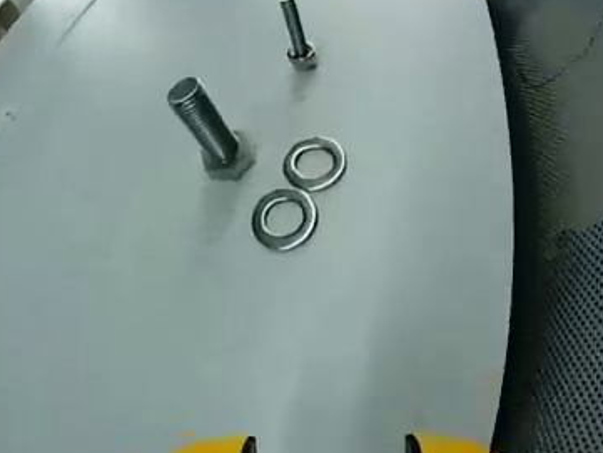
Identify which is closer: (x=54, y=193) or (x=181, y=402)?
(x=181, y=402)

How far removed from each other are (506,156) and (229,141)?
0.529 ft

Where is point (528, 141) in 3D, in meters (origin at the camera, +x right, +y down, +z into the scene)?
(0.149, -0.063, 0.197)

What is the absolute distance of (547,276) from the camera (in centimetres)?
15.5

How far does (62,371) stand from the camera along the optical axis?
190 mm

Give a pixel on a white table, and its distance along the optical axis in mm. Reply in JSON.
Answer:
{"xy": [102, 293], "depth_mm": 204}

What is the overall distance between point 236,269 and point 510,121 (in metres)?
0.200

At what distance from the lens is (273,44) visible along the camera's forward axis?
0.843 ft

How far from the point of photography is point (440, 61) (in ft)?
0.722

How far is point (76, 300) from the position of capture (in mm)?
208

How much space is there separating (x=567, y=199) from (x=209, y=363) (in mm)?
224

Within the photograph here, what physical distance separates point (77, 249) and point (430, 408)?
0.251 m

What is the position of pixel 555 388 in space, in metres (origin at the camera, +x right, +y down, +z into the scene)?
(0.128, 0.077, 0.130)

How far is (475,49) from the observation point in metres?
0.220

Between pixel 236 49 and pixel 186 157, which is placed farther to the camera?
pixel 236 49

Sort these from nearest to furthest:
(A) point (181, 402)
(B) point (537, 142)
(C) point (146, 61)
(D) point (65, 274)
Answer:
(A) point (181, 402) → (B) point (537, 142) → (D) point (65, 274) → (C) point (146, 61)

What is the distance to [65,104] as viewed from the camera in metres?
0.308

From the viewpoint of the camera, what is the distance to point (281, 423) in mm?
153
